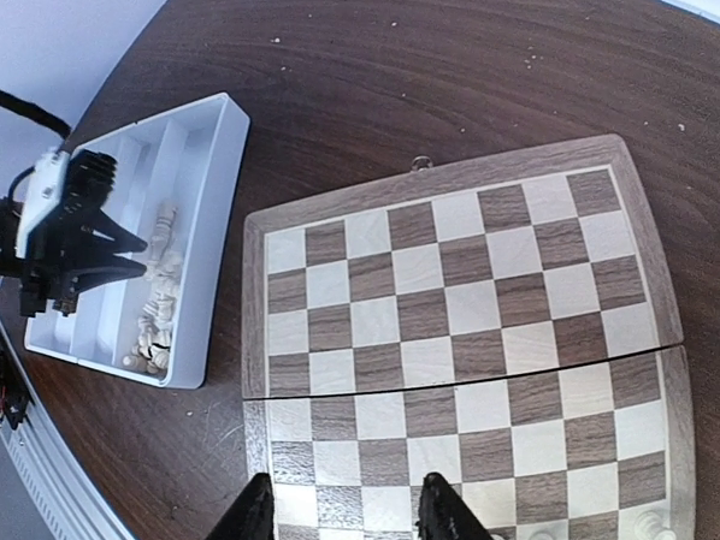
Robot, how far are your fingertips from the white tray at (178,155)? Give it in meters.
0.396 m
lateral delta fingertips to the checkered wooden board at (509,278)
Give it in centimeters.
9.8 cm right
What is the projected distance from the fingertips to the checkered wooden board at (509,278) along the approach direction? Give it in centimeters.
14.7 cm
